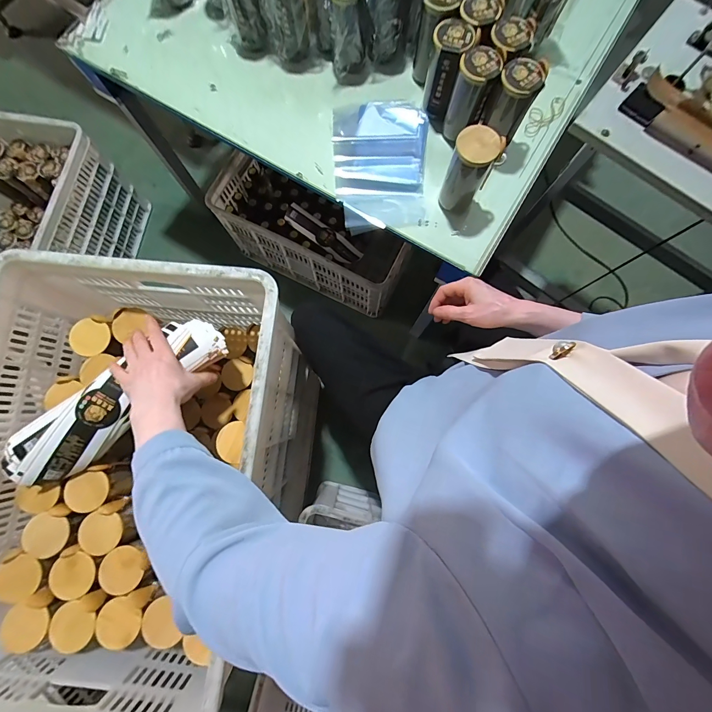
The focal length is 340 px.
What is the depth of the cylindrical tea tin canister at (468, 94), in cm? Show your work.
Edge pixels: (491, 47), (444, 138)
Actual size ≈ 19.3 cm
Apparent size = √((491 − 444)² + (138 − 47)²) = 102 px
Distance from the camera = focal length × actual size ÷ apparent size = 340 × 19.3 ÷ 102 = 64.3 cm
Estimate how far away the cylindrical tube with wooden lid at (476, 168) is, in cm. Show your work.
Edge pixels: (493, 129), (440, 208)
Actual size ≈ 16.6 cm
Apparent size = √((493 − 440)² + (208 − 129)²) = 95 px
Distance from the camera = focal length × actual size ÷ apparent size = 340 × 16.6 ÷ 95 = 59.4 cm
